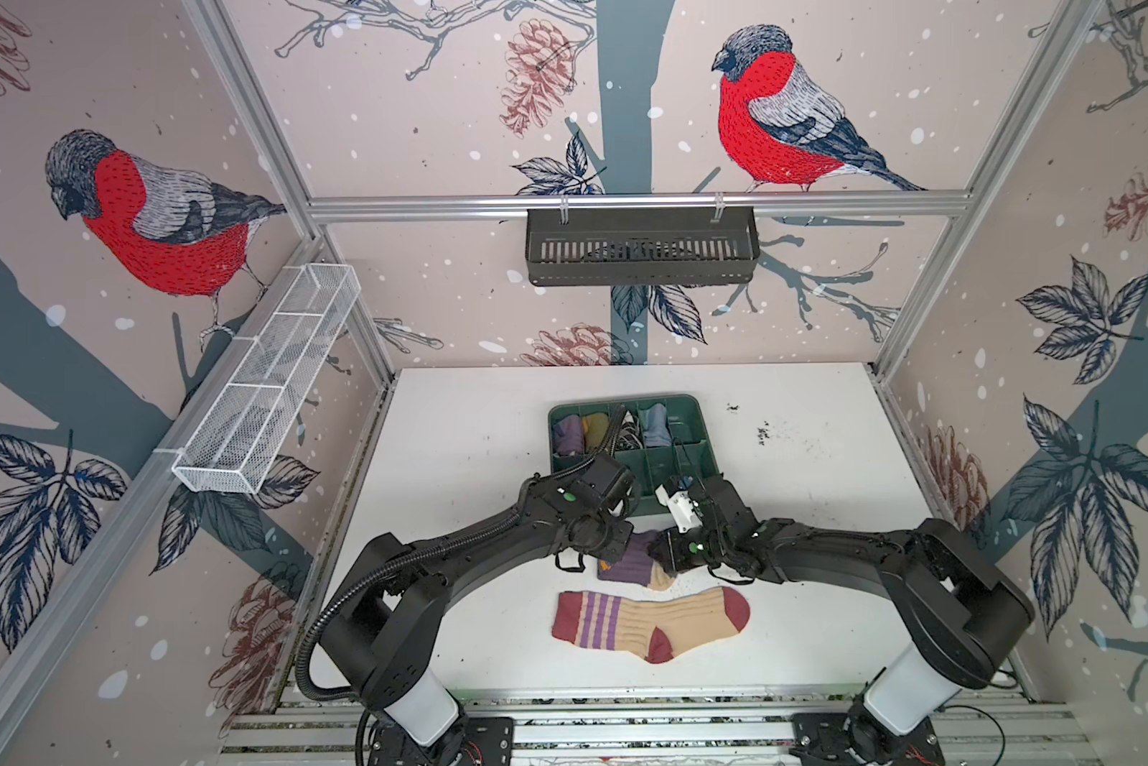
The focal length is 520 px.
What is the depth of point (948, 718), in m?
0.776
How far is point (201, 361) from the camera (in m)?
0.736
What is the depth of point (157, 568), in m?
0.656
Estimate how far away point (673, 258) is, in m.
1.062
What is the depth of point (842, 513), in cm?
99.2
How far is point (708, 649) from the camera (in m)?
0.838
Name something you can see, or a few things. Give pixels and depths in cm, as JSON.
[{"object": "rolled purple sock", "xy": [572, 432], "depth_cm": 102.3}, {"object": "rolled blue grey sock", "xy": [657, 433], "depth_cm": 102.1}, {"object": "beige maroon striped sock", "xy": [656, 629], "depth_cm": 84.4}, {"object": "black hanging wire basket", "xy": [623, 251], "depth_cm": 107.4}]
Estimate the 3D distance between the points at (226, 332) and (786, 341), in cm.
108.5
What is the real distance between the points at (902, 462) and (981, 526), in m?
0.179
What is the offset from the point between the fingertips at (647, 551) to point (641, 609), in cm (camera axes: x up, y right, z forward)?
-8.7, -1.2, -3.6
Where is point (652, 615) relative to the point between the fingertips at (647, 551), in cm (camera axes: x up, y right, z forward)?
-9.5, 0.7, -3.9
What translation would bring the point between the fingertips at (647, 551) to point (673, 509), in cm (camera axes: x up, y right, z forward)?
8.2, 3.9, -5.7
